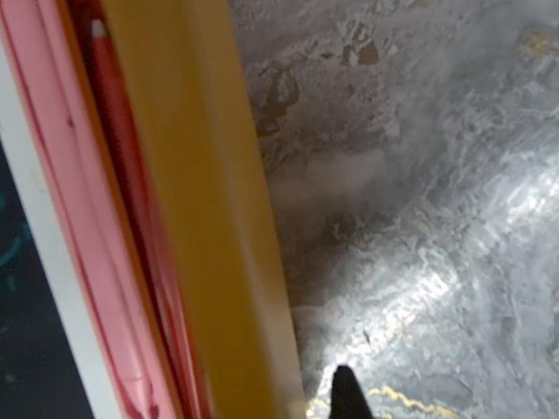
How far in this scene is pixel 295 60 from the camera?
0.354 feet

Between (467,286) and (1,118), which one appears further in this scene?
(467,286)

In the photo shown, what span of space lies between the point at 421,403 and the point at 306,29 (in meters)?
0.11

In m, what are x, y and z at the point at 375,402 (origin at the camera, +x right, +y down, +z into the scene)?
(0.030, 0.054, 0.138)

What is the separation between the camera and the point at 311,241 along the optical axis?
4.88 inches

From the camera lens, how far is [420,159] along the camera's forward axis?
0.11m

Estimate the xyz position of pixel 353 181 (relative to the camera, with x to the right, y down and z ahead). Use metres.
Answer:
(0.020, -0.008, 0.116)

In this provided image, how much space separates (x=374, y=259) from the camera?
0.400 ft

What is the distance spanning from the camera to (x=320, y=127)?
4.43 inches

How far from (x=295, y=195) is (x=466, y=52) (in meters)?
0.06

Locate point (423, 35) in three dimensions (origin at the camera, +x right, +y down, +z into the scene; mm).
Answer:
(36, -40, 99)

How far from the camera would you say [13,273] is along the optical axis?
0.371ft

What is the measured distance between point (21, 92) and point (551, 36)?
12.0 centimetres

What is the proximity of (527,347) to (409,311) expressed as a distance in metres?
0.03

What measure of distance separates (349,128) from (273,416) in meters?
0.07

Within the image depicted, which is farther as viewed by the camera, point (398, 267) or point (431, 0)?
point (398, 267)

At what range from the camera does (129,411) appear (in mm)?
122

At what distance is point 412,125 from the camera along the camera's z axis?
0.352ft

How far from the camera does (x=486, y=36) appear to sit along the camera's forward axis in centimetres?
9.7

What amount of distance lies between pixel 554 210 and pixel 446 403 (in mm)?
63

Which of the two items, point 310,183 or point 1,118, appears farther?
point 310,183
